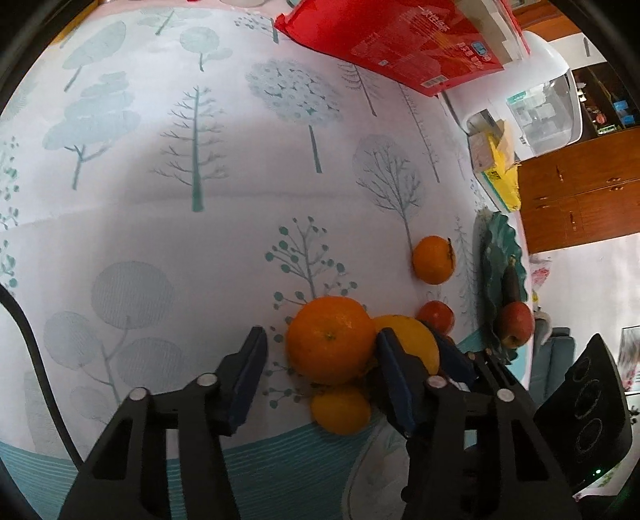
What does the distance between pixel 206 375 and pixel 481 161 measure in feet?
1.466

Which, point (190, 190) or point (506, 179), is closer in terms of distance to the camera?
point (190, 190)

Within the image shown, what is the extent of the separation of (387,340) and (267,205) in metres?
0.097

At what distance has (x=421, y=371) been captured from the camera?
8.3cm

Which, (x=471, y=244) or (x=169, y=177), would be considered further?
(x=471, y=244)

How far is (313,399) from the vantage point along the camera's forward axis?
129 mm

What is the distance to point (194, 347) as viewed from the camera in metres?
0.106

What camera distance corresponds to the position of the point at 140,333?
0.093 m

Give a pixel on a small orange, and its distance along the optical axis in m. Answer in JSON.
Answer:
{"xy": [340, 408], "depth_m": 0.118}

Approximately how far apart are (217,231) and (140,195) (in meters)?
0.049

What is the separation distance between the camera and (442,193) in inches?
9.75

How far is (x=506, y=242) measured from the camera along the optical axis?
1.114 ft

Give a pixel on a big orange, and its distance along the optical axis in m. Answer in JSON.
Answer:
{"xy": [330, 340], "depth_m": 0.107}

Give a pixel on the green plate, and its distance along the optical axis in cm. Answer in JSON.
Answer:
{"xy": [496, 256], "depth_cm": 31.0}

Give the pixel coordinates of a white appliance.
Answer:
(552, 104)

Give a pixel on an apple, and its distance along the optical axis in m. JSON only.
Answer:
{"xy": [516, 324], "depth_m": 0.239}

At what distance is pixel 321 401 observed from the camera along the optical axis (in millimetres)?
123

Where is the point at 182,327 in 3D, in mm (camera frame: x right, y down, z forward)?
(-66, 27, 105)

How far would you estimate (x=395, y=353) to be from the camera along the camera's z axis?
0.094m

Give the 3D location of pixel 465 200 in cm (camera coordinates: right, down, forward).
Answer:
(20.0, -9.7, 28.3)

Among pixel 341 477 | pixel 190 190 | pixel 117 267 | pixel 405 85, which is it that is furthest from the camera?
pixel 405 85

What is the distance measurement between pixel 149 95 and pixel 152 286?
0.125 meters
